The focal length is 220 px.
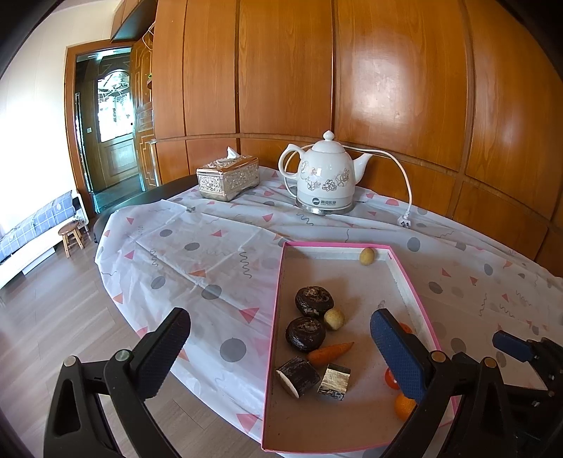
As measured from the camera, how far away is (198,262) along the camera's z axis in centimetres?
35.3

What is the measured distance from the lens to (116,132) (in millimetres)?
2840

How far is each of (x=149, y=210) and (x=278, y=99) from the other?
0.528 meters

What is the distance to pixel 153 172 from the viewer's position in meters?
1.270

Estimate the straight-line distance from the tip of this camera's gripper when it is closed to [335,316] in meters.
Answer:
0.126

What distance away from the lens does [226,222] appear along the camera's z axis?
469mm

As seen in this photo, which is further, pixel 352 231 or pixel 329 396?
pixel 352 231

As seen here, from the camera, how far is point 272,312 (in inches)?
10.47

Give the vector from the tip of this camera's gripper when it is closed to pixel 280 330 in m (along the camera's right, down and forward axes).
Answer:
(0.002, 0.065, 0.110)

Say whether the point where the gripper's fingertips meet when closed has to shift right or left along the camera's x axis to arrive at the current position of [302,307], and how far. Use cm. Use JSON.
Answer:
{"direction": "right", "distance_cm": 2.7}

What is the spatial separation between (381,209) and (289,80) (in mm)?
482

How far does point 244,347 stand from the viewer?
0.731 feet

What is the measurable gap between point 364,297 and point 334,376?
0.472 ft

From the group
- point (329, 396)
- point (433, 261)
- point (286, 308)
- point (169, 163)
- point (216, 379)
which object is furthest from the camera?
point (169, 163)

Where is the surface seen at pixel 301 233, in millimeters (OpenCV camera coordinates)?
(43, -25, 426)

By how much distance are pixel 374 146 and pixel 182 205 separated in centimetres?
55.4

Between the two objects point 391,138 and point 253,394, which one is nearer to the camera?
point 253,394

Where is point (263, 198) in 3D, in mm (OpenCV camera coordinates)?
(-45, -127, 580)

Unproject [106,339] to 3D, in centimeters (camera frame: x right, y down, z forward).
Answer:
(-97.7, 52.9, 84.1)

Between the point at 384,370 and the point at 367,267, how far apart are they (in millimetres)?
182

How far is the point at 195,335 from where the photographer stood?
23.5 cm

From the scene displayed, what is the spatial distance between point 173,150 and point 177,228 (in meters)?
0.824

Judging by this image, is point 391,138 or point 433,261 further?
point 391,138

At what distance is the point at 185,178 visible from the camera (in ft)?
2.665

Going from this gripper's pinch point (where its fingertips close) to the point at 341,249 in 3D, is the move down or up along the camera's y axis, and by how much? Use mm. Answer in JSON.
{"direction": "up", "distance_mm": 29}

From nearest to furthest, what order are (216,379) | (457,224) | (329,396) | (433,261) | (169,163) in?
(329,396) < (216,379) < (433,261) < (457,224) < (169,163)

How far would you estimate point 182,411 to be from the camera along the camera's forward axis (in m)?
0.641
